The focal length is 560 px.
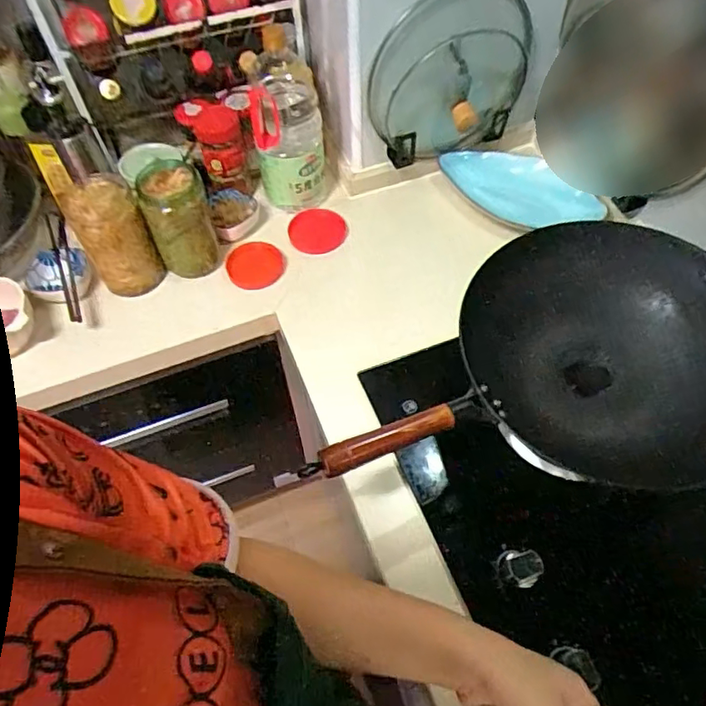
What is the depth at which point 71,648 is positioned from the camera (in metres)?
0.245

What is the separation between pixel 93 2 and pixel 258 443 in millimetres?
798

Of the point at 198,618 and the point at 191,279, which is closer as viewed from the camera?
the point at 198,618

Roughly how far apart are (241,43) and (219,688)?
957 mm

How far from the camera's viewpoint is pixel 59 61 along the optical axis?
0.891m

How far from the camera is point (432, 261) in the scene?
97.5cm

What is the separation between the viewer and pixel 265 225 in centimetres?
96.8

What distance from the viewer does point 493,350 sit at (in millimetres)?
718

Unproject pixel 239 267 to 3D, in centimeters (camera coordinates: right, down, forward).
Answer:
(-18.4, -13.8, 91.1)

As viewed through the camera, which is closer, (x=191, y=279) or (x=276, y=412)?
(x=191, y=279)

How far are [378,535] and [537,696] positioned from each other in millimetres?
299

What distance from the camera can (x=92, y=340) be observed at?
0.869 meters

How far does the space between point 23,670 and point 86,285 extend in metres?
0.778

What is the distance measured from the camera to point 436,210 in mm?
1028

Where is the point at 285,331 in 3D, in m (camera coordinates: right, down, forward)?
(-0.106, -0.033, 0.886)

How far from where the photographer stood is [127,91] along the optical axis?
91.8 centimetres

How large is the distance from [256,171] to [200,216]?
0.212 metres

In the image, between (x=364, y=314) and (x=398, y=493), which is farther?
(x=364, y=314)

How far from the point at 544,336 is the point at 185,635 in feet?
1.860

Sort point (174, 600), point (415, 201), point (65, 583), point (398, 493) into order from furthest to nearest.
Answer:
point (415, 201)
point (398, 493)
point (174, 600)
point (65, 583)

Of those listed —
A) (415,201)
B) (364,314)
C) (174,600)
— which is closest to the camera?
(174,600)

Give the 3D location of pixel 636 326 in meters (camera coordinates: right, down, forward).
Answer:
(0.366, -0.034, 0.724)

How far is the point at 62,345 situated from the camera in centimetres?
86.5
